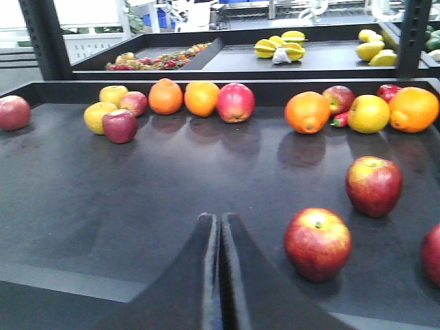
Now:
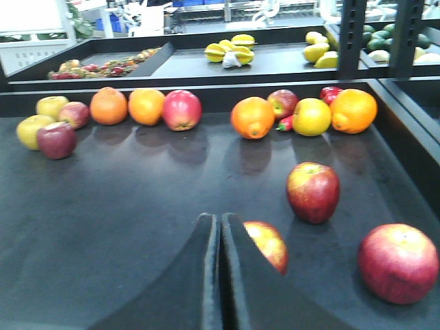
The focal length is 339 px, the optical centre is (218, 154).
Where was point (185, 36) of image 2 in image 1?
[234, 32]
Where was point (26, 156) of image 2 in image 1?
[91, 139]
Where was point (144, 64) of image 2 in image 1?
[195, 58]
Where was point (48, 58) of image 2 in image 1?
[106, 50]
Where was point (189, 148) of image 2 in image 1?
[242, 139]
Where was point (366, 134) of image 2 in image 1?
[425, 134]
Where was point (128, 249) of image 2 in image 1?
[191, 228]
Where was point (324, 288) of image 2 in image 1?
[384, 278]
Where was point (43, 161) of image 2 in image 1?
[107, 144]
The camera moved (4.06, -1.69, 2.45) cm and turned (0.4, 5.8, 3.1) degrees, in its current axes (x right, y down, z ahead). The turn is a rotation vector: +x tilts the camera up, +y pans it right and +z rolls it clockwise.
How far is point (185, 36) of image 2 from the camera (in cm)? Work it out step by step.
In image 1: (234, 32)
Lens distortion: small
Corrected for the turn = (234, 32) rotated by (-0.4, -5.8, -3.1) degrees = (193, 35)
Parallax in x = 193 - 185 = 8 px, too small to triangulate
Estimated depth ≈ 165.7 cm
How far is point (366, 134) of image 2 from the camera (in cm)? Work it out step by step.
In image 1: (425, 134)
Lens distortion: small
Corrected for the turn = (425, 134) rotated by (-0.4, -5.8, -3.1) degrees = (379, 128)
Parallax in x = 379 - 366 = 13 px
Pixels from centre = 379 - 218 = 161 px
Depth = (focal length * move right - pixels from centre * move ahead) / parallax = (339 * 4.06 - 161 * 2.45) / 13 = (1376.34 - 394.45) / 13 = 981.89 / 13 = 75.5 cm
